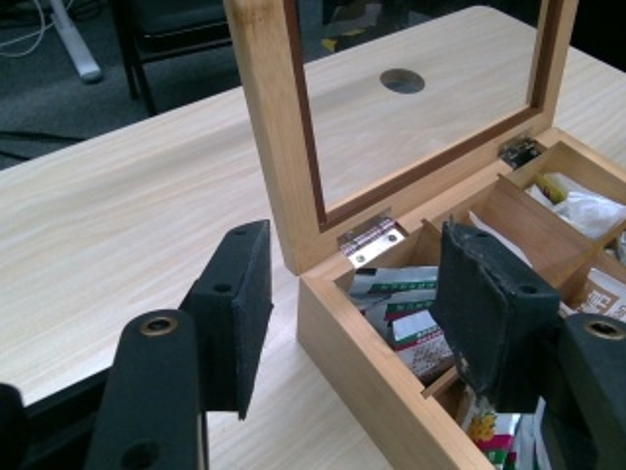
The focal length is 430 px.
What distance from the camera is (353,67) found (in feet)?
0.64

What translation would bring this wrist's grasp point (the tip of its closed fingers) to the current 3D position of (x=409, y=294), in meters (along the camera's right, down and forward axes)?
(0.035, 0.021, 0.092)

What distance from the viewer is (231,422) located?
0.24m

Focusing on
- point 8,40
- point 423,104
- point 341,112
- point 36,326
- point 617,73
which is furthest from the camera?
point 8,40

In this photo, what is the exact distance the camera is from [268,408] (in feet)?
0.81

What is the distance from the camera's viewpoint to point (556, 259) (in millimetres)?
249

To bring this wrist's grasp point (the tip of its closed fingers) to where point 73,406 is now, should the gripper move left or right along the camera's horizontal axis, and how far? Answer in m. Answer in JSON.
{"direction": "left", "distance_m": 0.047}

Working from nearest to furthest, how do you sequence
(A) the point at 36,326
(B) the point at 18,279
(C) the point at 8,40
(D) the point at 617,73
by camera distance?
(A) the point at 36,326 < (B) the point at 18,279 < (D) the point at 617,73 < (C) the point at 8,40

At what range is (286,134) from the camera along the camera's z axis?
0.17 meters

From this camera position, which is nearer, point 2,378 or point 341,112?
point 341,112

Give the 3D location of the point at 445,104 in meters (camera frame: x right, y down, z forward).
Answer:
(0.075, -0.074, 0.240)

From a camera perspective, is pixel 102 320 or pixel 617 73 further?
pixel 617 73

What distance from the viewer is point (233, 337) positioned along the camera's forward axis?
0.240ft

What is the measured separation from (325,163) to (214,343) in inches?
5.78

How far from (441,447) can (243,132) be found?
316 mm

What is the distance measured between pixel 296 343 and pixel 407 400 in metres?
0.11

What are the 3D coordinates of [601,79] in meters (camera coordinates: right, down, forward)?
(0.336, -0.181, 0.484)

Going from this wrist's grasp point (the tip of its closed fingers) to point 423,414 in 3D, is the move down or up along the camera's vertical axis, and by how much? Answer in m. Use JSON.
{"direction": "down", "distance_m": 0.067}

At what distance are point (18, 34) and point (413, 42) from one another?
2.01 meters

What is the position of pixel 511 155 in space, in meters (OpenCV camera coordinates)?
(0.134, -0.053, 0.282)

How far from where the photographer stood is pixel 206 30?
985 mm

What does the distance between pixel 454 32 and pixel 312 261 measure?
0.14 metres

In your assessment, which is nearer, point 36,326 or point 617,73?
point 36,326

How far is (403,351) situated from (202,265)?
6.56 inches

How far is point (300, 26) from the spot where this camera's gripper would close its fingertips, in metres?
0.10

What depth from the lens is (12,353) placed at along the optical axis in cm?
25.8

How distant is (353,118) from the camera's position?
0.678ft
